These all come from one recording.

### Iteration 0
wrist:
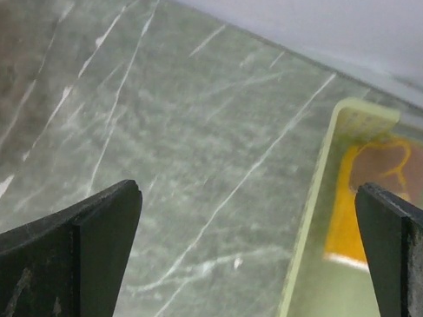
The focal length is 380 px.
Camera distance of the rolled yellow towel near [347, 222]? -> It's roughly 0.356 meters from the lens.
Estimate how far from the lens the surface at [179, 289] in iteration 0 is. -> 0.400 meters from the camera.
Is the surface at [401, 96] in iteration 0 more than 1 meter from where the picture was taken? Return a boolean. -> false

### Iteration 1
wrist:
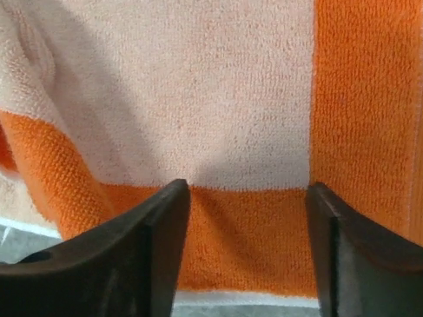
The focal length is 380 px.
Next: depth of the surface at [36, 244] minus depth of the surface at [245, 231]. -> Roughly 0.044 meters farther from the camera.
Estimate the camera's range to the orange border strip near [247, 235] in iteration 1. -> Its depth is about 0.156 meters.
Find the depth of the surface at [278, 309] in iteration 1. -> I'd estimate 0.168 meters.
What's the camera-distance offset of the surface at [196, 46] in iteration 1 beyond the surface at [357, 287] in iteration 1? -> Close to 0.078 meters.
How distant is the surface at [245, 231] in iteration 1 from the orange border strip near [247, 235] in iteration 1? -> 0.002 meters
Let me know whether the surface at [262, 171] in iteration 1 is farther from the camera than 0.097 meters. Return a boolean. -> true
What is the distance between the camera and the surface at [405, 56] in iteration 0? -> 0.394 meters from the camera.
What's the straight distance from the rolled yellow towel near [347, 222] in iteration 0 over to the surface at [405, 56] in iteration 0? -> Estimated: 0.201 meters.
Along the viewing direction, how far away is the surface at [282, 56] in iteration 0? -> 0.454 meters from the camera.
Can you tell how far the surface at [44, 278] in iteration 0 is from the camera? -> 0.091 meters.
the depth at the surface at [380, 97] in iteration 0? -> Estimated at 0.436 meters.
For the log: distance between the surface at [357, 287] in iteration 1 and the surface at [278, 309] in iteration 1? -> I get 0.104 meters.
